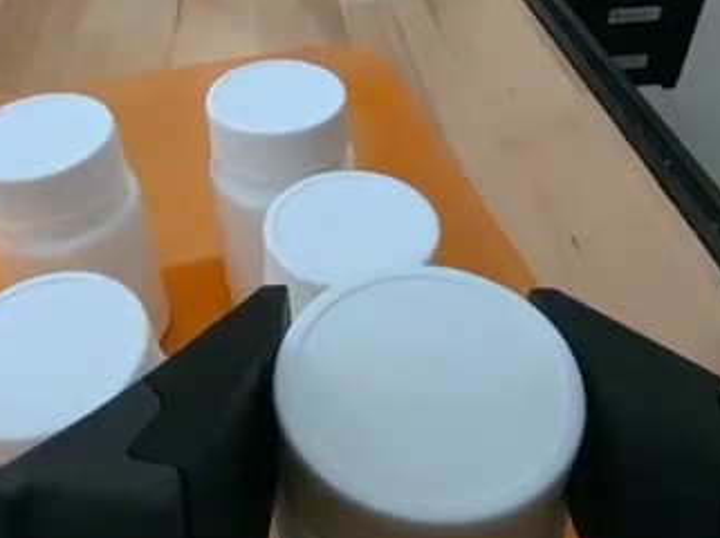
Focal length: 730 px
my fingertips and the white pill bottle located at column 429, row 415, less than 60 mm apart?
Yes
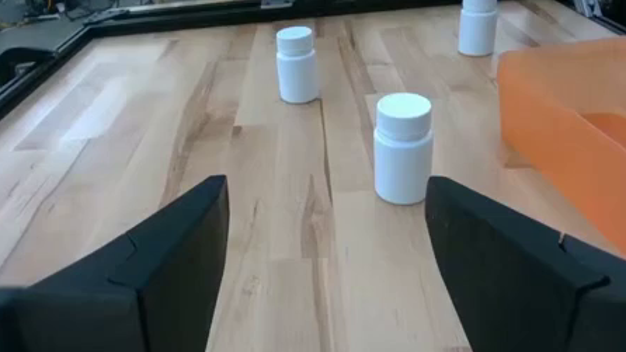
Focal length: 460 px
my fingertips and the basket located at column 621, row 163, less than 340 mm apart?
Yes
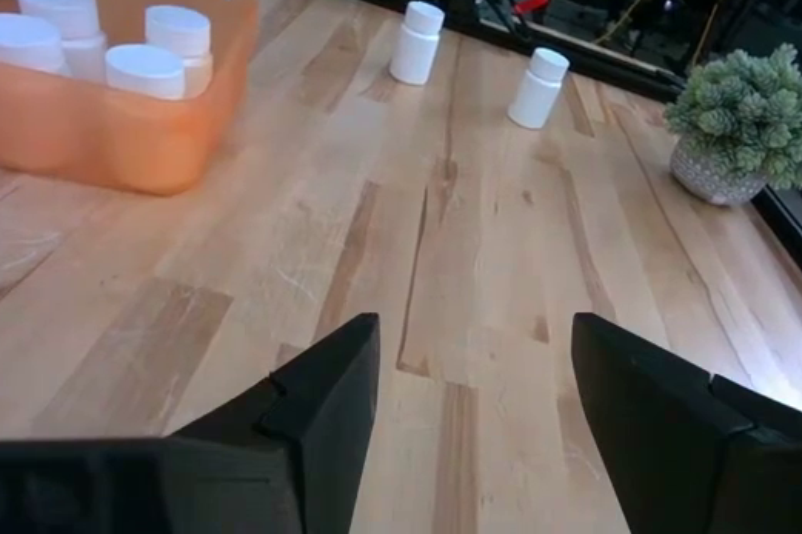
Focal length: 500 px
my fingertips and the plant located at column 751, row 122, less than 300 mm apart?
No
